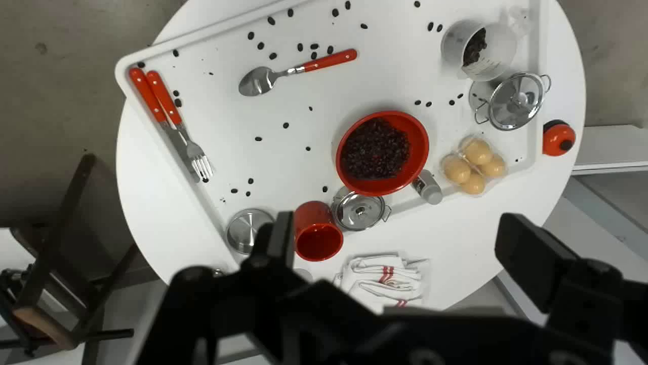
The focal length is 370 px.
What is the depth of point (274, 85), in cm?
60.1
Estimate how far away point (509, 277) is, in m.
1.407
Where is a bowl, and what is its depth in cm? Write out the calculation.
Location: (372, 188)
Opposite edges: (336, 153), (428, 153)
Size in pixels = 428 - 336 = 92 px
Actual size ~ 16.3 cm
Depth = focal length * actual size / size in pixels = 370 * 16.3 / 92 = 65.6 cm
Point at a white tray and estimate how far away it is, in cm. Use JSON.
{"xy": [397, 75], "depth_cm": 62.5}
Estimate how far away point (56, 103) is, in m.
1.299
